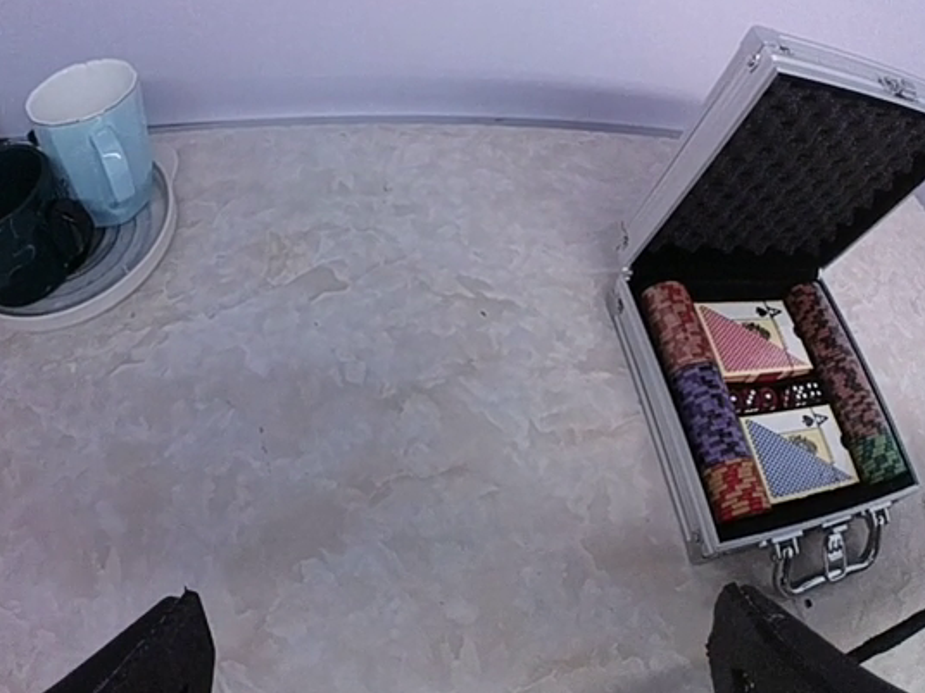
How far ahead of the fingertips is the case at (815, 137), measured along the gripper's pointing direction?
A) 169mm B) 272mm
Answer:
B)
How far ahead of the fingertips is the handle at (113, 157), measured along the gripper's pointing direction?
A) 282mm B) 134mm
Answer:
A)
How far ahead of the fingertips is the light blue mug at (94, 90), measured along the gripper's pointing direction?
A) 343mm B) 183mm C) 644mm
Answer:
A)
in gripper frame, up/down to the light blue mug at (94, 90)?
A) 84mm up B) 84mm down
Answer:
A)
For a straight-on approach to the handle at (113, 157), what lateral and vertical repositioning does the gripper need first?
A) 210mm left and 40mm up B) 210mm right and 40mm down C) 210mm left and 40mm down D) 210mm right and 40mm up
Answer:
A)
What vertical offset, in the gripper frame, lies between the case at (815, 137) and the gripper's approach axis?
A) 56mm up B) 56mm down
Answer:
A)
